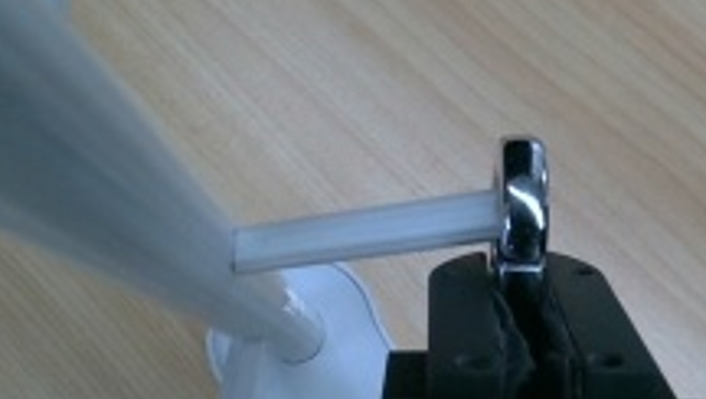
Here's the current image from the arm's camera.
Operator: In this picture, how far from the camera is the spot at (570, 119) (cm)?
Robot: 26.9cm
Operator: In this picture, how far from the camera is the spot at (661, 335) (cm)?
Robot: 24.2cm
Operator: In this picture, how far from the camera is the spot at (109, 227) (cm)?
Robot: 9.2cm
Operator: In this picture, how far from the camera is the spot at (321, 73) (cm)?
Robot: 28.4cm
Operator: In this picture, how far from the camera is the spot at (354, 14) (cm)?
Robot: 28.9cm
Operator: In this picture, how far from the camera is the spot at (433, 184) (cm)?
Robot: 26.7cm
